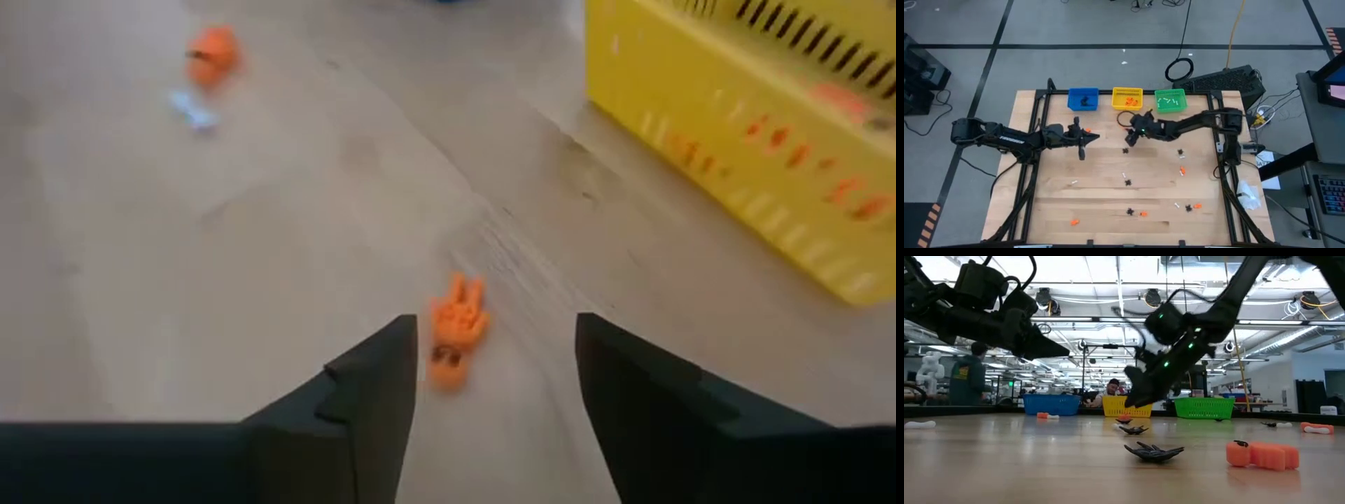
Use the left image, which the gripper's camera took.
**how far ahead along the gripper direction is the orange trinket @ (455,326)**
It's 2.5 cm.

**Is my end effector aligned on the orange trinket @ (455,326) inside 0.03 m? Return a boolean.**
True

